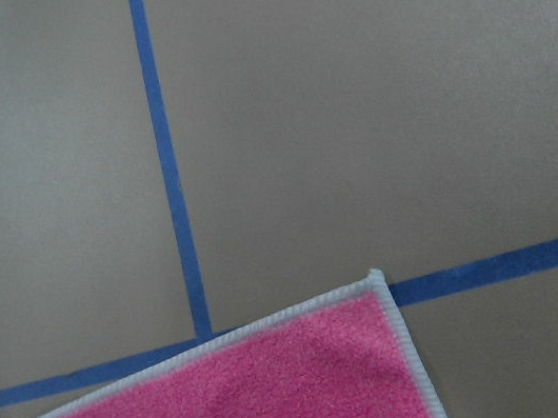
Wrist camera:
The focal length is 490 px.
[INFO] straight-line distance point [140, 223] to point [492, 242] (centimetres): 18.1
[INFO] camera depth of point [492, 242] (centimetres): 19.6
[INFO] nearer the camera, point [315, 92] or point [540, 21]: point [540, 21]
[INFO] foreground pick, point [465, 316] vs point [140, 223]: point [465, 316]
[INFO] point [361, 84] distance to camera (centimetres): 22.9
